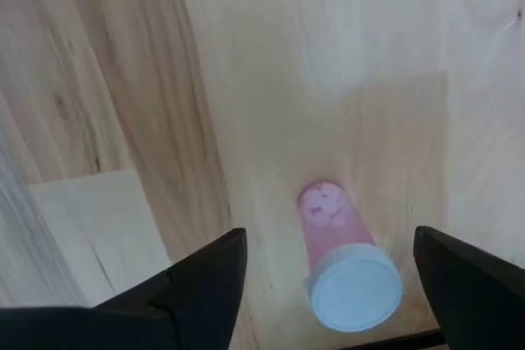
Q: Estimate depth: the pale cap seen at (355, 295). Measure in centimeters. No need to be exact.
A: 9 centimetres
